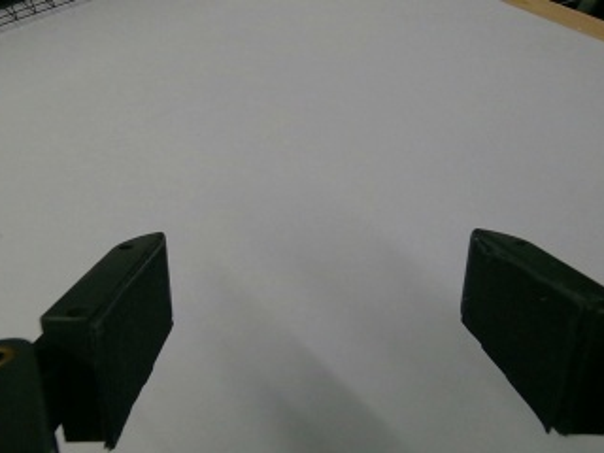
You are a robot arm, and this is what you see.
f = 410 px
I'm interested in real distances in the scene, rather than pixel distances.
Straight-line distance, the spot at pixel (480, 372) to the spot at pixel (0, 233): 20 cm.
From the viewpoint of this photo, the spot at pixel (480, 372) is 15 cm away.
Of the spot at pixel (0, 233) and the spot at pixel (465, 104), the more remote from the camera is the spot at pixel (465, 104).
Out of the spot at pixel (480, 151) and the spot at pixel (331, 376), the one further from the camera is the spot at pixel (480, 151).
